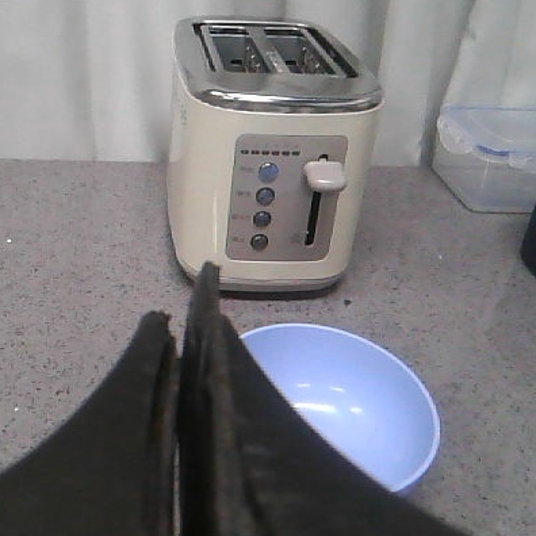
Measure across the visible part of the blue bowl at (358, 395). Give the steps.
True size ≈ 12.5 cm
Edge pixels: (286, 323), (429, 466)
Size in the image = √((429 − 286)² + (466 − 323)²) = 202 px
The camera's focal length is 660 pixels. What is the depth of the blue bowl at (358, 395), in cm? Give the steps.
Depth = focal length × true size ÷ size in the image = 660 × 12.5 ÷ 202 = 40.8 cm
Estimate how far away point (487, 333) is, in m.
0.54
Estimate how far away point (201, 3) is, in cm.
69.9
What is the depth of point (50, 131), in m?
0.76
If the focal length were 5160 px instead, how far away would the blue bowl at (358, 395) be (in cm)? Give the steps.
Depth = focal length × true size ÷ size in the image = 5160 × 12.5 ÷ 202 = 319.3 cm
